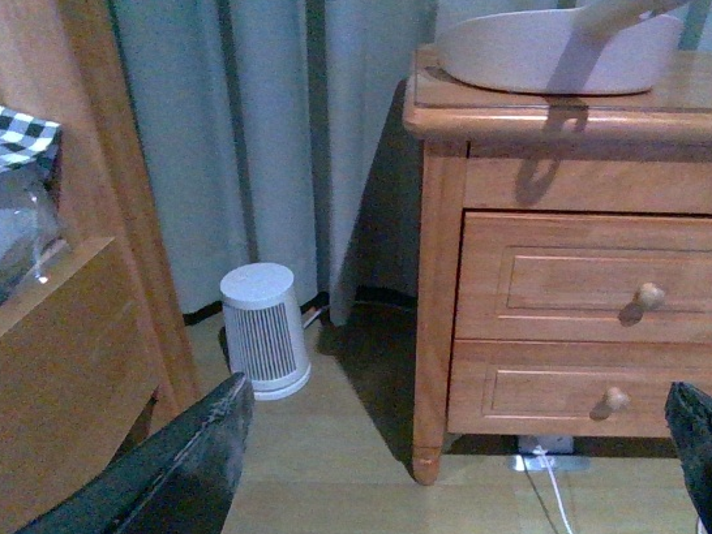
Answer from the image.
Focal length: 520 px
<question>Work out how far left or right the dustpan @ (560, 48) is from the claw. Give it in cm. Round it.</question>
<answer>Right 11 cm.</answer>
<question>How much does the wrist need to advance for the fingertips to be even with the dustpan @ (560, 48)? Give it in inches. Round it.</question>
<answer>Around 15 in.</answer>
